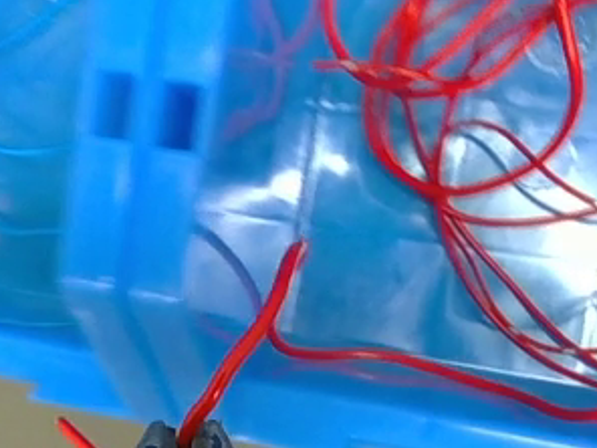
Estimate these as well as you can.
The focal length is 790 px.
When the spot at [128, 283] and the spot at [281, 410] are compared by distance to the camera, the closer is the spot at [128, 283].
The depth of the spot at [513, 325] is 22.7 centimeters.
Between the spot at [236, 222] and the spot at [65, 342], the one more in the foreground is the spot at [65, 342].
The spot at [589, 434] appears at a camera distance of 17.6 centimeters.
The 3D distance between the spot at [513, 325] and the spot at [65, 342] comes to 12.3 centimeters.
